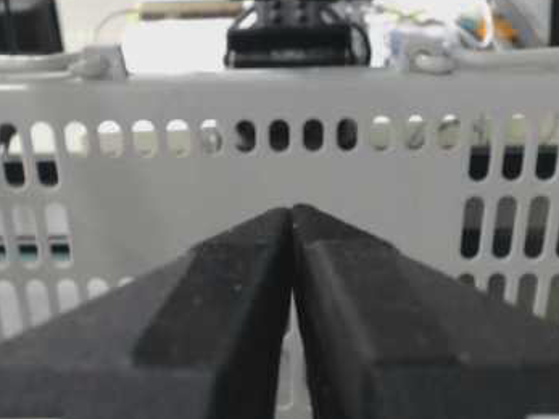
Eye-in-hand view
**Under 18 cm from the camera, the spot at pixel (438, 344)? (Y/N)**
Y

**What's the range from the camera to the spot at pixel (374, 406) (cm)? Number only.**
8.1

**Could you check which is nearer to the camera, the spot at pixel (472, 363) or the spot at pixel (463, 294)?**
spot at pixel (472, 363)

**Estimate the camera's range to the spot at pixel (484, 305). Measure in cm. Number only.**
10.2

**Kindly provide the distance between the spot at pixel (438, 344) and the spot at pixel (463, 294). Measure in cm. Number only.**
1.6

